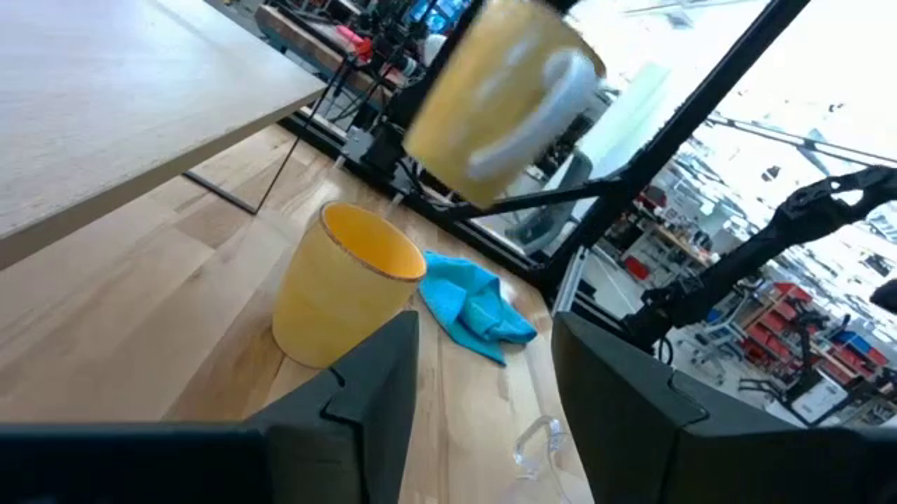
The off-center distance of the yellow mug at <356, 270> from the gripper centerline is 2.8 in left.
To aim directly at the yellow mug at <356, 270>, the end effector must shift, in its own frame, down.
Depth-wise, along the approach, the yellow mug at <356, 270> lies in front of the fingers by 6.9 in.
